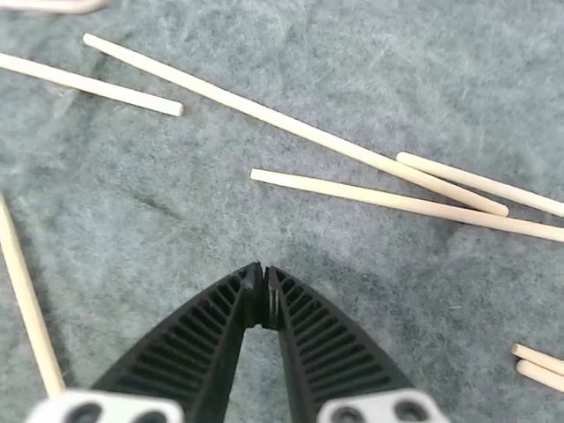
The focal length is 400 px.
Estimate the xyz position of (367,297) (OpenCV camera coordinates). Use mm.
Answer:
(34, 35, 156)

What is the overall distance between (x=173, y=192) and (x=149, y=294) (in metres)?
0.041

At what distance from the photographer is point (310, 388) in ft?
0.273

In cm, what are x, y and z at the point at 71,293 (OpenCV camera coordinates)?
(-7.8, 3.2, 15.1)

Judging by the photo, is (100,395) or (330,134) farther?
(330,134)

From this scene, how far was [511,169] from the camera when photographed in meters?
0.174

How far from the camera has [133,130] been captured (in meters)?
0.170

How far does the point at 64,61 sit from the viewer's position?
0.177 m

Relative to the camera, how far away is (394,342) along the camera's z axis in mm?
152

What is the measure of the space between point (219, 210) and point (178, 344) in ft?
0.250

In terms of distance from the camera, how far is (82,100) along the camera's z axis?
0.172m

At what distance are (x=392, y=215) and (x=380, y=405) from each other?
0.100 m

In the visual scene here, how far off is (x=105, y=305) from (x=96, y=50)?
112 mm

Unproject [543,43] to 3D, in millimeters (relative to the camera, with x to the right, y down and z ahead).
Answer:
(129, -80, 194)

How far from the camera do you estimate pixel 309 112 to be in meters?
0.177

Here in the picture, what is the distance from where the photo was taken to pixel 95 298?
0.151m

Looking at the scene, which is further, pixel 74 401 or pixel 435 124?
pixel 435 124

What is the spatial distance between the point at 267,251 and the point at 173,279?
0.038 m

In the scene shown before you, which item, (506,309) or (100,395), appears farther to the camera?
(506,309)

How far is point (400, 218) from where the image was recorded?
0.544 feet

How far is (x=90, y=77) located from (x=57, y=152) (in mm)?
37
